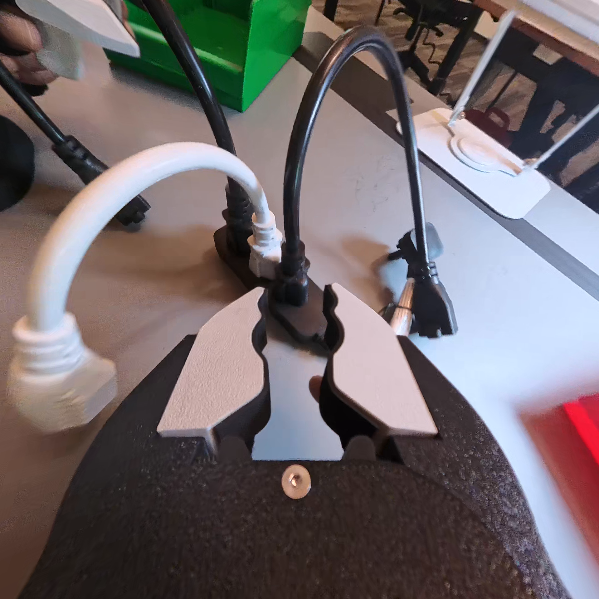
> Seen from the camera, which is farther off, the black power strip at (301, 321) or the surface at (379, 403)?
the black power strip at (301, 321)
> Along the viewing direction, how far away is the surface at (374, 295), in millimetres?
240 mm
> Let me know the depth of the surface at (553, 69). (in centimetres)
110.0 cm
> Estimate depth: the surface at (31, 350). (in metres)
0.079 m
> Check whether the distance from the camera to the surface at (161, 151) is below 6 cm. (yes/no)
no
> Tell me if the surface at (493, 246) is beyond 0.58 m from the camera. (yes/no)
no
